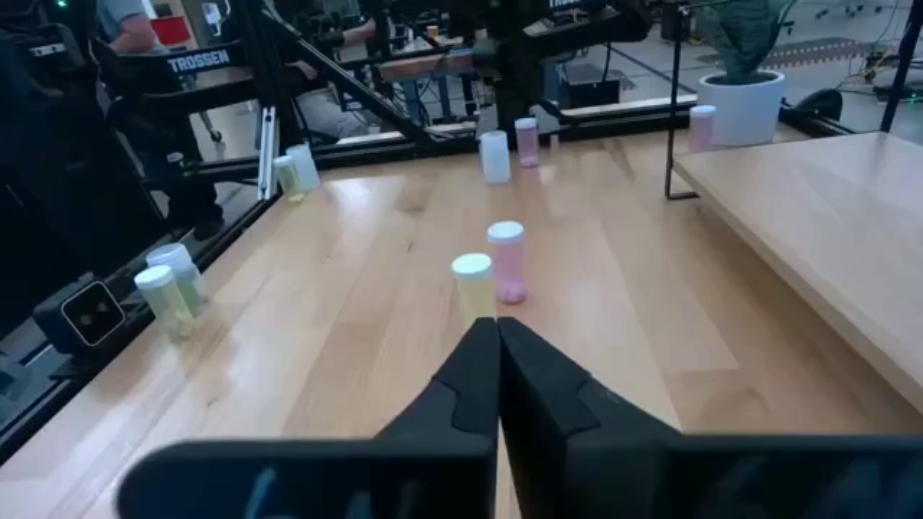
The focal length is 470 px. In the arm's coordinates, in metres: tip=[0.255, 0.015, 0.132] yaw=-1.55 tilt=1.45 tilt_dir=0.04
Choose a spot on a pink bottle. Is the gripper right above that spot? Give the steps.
Pink bottle: pixel (505, 232)
Spot straight below the gripper: below the picture
Offset right in the picture: about 0.012 m
Offset up in the picture: about 0.227 m
Picture right, in the arm's axes = (cos(yaw), sin(yaw)) = (cos(-1.55), sin(-1.55)) = (0.021, -1.000)
Picture up, in the arm's axes = (-sin(yaw), cos(yaw)) = (1.000, 0.021)
Move = offset right * picture right + offset up * picture up = 0.012 * (0.021, -1.000) + 0.227 * (1.000, 0.021) = (0.227, -0.007) m
Goal = tip + move = (0.255, 0.015) + (0.227, -0.007) = (0.482, 0.008) m
Length of the move = sqrt(0.227^2 + (-0.007)^2) = 0.227 m
Lined up (within 0.02 m)? 0.227 >= 0.02, so no
